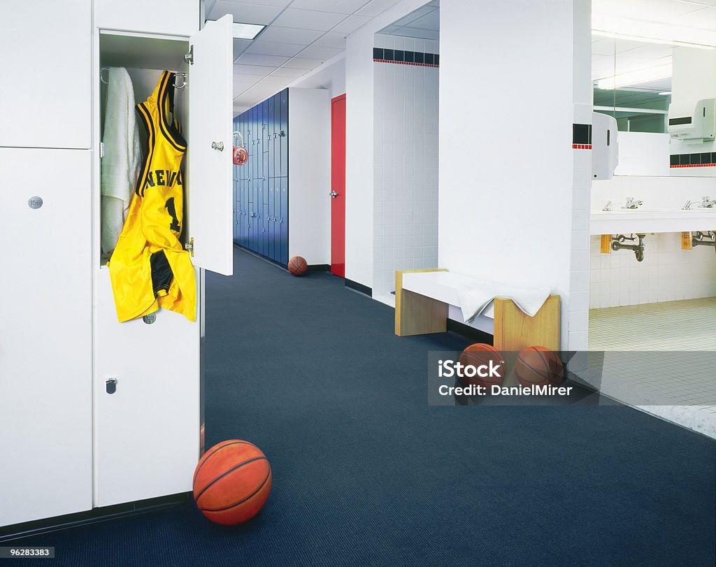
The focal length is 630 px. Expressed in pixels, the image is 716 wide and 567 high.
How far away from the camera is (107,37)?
208 cm

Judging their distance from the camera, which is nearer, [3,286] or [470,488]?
[3,286]

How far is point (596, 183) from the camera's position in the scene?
16.5 ft

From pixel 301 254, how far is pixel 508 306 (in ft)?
17.4

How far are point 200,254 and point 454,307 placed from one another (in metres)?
3.09

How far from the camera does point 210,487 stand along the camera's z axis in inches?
78.6

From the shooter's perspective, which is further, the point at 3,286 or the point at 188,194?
the point at 188,194

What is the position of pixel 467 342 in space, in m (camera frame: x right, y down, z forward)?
(0.80, 0.43, 4.63)

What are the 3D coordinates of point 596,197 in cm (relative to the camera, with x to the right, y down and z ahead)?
(190, -69, 505)

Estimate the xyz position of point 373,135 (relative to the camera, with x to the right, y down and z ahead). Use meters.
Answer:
(0.16, -1.47, 6.29)

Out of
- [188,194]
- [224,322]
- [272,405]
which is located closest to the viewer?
[188,194]

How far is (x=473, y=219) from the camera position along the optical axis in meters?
4.57

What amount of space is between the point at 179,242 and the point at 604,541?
1709 millimetres

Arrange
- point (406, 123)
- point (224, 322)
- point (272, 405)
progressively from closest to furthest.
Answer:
point (272, 405) < point (224, 322) < point (406, 123)

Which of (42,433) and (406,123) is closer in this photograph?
(42,433)

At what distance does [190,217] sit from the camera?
2.17 m

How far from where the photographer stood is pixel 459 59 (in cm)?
461

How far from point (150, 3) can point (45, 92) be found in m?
0.44

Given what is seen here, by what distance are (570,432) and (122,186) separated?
2149 mm

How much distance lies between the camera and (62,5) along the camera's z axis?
1.91 meters

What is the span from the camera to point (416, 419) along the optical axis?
304cm

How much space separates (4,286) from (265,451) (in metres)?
1.21

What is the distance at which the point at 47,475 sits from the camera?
2021mm
